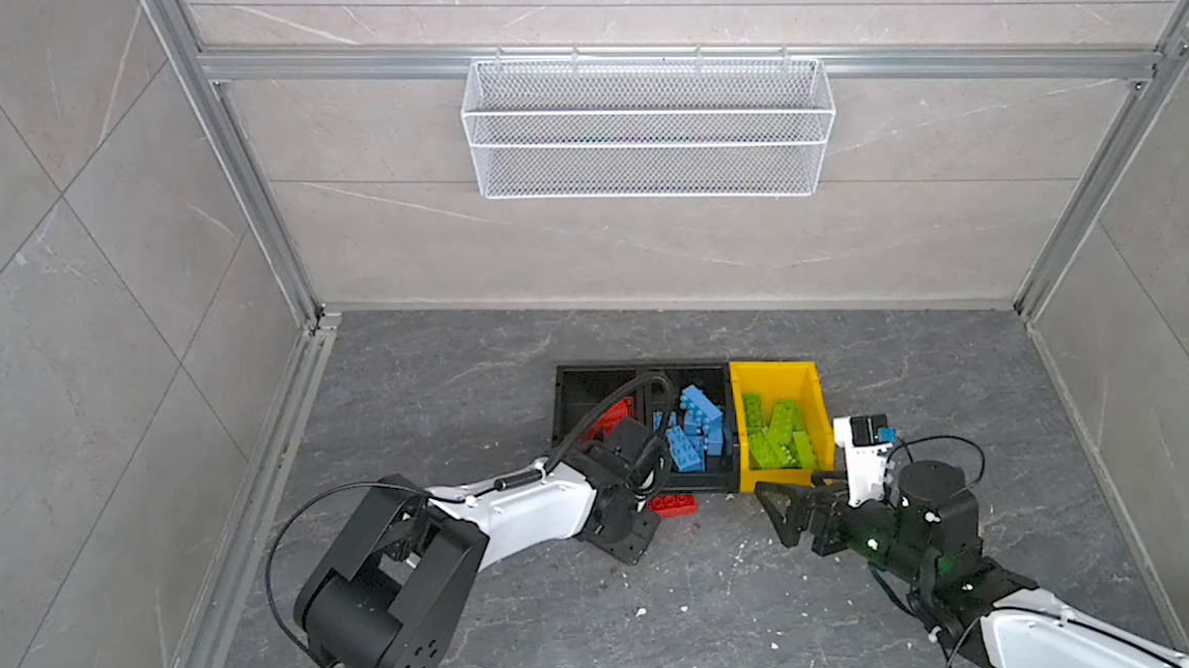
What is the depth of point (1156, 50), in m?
0.933
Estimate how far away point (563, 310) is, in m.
1.226
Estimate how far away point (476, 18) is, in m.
0.903
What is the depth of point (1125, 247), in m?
1.063
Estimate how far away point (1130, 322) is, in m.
1.040
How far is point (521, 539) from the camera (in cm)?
61.6
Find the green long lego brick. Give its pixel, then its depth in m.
(785, 415), 1.055 m
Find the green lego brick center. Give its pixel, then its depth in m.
(771, 447), 1.034 m
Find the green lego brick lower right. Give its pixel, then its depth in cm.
(805, 448), 101.9 cm
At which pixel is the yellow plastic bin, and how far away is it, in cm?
(800, 383), 107.3 cm
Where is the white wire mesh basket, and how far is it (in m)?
(532, 137), 0.903 m
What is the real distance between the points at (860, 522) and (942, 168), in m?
0.585
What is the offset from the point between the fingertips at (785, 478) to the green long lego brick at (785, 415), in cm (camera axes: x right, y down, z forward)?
3.9, -6.1, 19.6
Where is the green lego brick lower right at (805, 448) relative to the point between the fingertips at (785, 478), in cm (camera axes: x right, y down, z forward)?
6.0, -1.8, 16.0
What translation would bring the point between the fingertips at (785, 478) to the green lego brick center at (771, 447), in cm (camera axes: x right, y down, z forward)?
1.6, -1.8, 17.5
